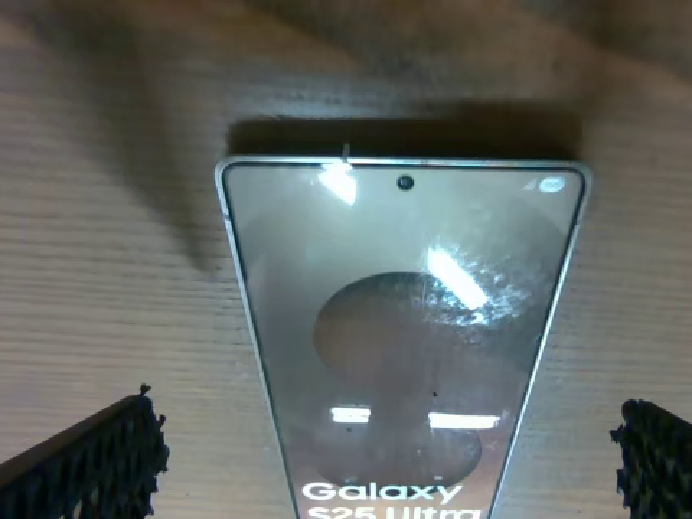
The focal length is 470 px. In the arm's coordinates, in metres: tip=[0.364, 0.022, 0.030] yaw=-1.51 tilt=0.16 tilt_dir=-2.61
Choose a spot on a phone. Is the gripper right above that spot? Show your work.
Phone: pixel (402, 253)
Going straight down, the gripper lands at: (389, 326)
Error right in the image ≈ 0.003 m
Error up in the image ≈ 0.023 m
Image right, in the arm's axes = (cos(yaw), sin(yaw)) = (cos(-1.51), sin(-1.51)) = (0.061, -0.998)
Image up, in the arm's axes = (-sin(yaw), cos(yaw)) = (0.998, 0.061)
Move = error right × image right + error up × image up = 0.003 × (0.061, -0.998) + 0.023 × (0.998, 0.061) = (0.023, -0.002) m
Goal = tip + move = (0.364, 0.022) + (0.023, -0.002) = (0.387, 0.020) m
Distance to move = √(0.023² + (-0.002)²) = 0.023 m
Lined up (within 0.02 m)? 0.023 ≥ 0.02, so no
